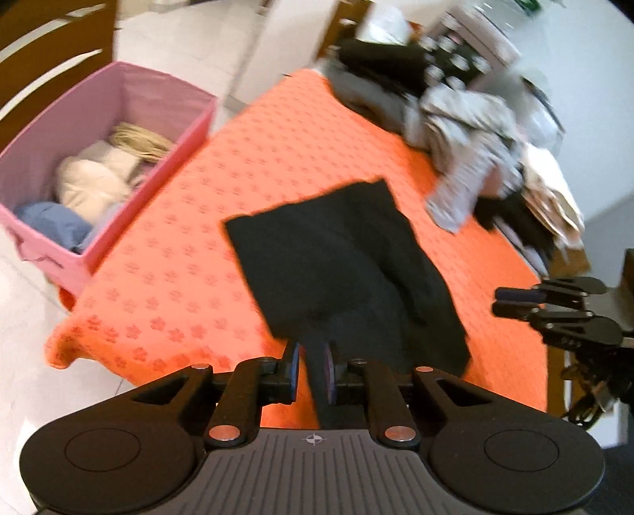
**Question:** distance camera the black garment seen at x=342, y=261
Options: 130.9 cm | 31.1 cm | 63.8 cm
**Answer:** 31.1 cm

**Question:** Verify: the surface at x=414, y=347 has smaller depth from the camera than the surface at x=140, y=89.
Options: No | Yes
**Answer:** Yes

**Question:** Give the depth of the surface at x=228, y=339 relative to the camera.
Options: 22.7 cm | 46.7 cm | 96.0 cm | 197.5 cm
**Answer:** 22.7 cm

